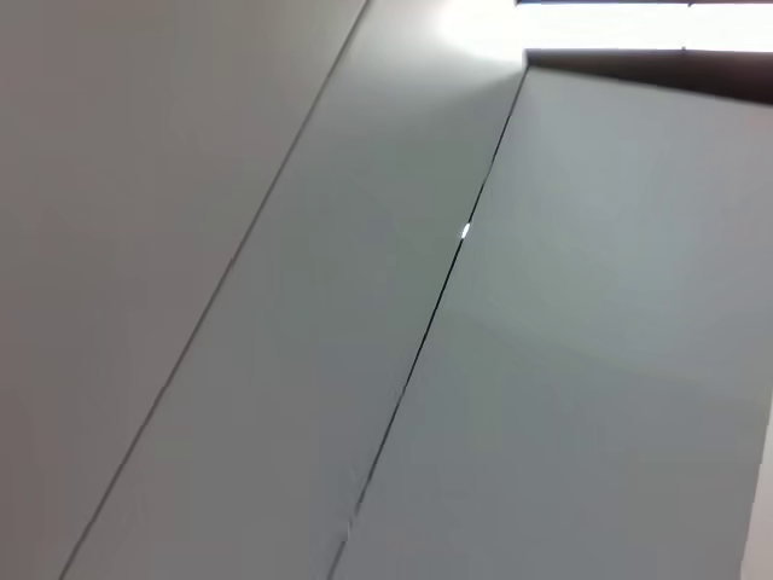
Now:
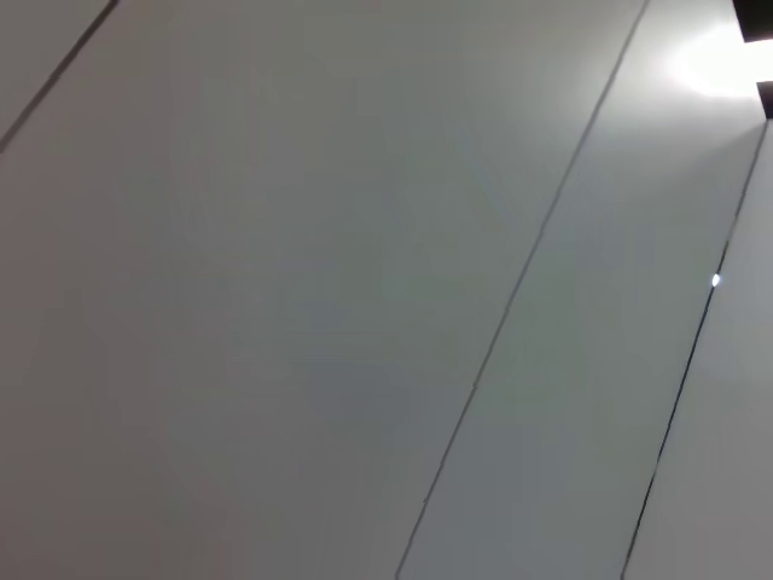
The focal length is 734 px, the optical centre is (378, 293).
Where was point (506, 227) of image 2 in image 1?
[249, 134]
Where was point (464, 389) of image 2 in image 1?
[185, 326]
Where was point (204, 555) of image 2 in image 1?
out of view
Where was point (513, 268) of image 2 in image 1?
[256, 185]
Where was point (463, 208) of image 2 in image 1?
[192, 99]
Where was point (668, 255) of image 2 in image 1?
[425, 193]
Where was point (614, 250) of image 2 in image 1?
[371, 180]
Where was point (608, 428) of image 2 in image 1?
[352, 372]
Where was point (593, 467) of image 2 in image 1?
[334, 413]
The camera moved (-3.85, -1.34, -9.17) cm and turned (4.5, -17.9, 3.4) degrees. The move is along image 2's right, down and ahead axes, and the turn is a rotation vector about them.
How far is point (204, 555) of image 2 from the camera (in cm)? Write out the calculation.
Same point in image 1: out of view, so can't triangulate
Depth by eye: about 43.6 cm
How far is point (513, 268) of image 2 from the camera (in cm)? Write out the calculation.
Same point in image 1: (256, 185)
Lens distortion: small
With the camera's turn undone = (256, 185) rotated by (-4.5, 17.9, -3.4) degrees = (483, 245)
Disparity in x = 483 - 513 = -30 px
Pixels from centre = 483 - 378 = 105 px
Depth = (focal length * move right - pixels from centre * move ahead) / disparity = (734 * (-3.85) - 105 * (-9.17)) / (-30) = (-2825.9 - (-962.85)) / (-30) = -1863.05 / (-30) = 62.1 cm
